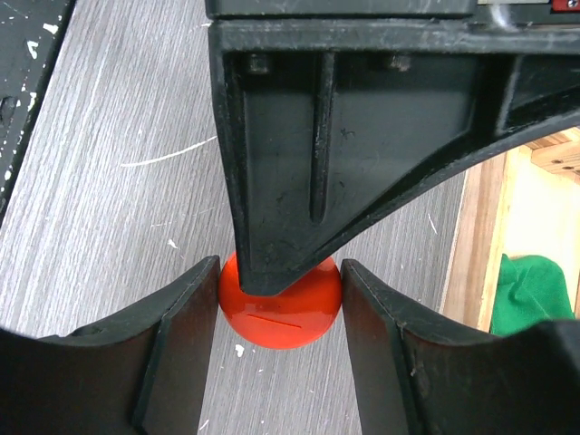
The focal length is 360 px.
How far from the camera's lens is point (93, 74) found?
0.269 metres

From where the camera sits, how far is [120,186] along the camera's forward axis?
27.3 centimetres

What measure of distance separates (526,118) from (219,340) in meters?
0.274

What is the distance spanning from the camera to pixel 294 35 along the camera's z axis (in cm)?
6.5

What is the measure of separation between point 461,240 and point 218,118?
372 millimetres

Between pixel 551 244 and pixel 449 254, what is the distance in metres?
0.167

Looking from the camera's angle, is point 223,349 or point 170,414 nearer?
point 170,414

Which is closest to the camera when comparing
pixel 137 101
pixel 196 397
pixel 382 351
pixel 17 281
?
pixel 382 351

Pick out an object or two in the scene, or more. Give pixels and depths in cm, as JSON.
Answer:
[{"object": "glossy orange charging case", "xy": [281, 313], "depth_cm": 13.3}]

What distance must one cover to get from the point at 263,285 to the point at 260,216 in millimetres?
26

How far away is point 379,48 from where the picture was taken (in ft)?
0.212

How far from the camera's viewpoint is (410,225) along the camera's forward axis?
0.374 meters

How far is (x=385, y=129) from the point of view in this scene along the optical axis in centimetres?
8.5

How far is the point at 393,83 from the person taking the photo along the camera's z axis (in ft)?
0.263

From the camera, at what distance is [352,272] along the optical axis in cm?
12.5

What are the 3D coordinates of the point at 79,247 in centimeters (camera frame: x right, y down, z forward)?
(-15.2, 1.9, 26.1)

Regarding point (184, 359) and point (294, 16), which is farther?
point (184, 359)

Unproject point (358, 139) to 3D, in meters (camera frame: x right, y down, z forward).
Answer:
(0.018, -0.020, 0.087)
